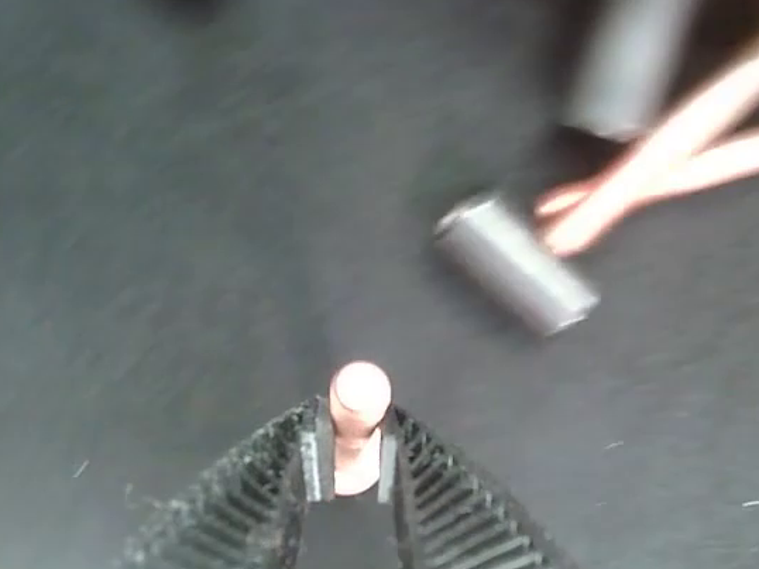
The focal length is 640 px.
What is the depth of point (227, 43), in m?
0.160
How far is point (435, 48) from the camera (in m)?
0.156
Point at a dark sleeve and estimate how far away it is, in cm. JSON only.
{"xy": [509, 266], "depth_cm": 15.7}
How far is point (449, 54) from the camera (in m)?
0.156
